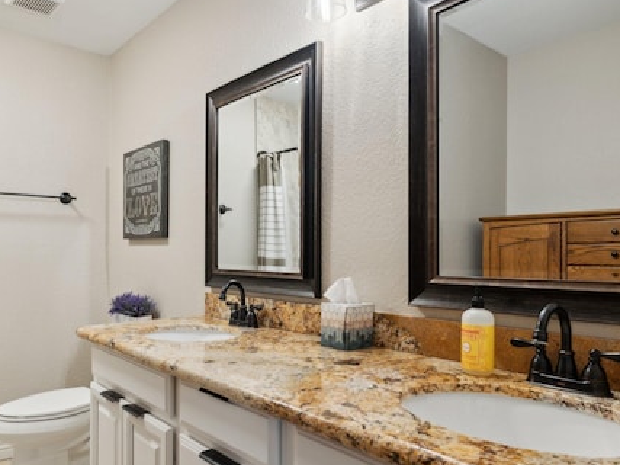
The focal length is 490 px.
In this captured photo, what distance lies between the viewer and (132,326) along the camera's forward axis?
1.85 metres

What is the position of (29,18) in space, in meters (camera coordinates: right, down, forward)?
(-1.54, -1.18, 2.61)

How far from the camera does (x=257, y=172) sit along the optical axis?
1.93 m

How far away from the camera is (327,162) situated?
169 cm

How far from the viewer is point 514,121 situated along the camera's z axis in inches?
48.5

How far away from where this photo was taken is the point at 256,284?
1948mm

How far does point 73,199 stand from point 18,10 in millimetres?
1066

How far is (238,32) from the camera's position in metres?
2.11

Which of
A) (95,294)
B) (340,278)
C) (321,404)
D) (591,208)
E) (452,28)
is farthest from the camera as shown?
(95,294)

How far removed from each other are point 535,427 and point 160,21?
102 inches

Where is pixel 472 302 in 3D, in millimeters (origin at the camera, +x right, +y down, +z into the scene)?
(392, 173, 1214)

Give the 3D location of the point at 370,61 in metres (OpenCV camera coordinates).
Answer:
(0.19, -0.54, 1.58)

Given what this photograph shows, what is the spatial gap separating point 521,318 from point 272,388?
24.9 inches

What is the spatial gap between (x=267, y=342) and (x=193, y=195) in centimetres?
106

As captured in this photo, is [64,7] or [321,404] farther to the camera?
[64,7]

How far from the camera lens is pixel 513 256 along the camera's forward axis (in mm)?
1218

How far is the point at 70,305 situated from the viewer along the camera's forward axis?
294cm

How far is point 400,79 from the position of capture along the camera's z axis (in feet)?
4.88

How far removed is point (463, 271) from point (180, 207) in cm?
157

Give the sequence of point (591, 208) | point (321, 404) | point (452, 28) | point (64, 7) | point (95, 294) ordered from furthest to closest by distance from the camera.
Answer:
point (95, 294), point (64, 7), point (452, 28), point (591, 208), point (321, 404)

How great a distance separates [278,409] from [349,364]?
0.36 m
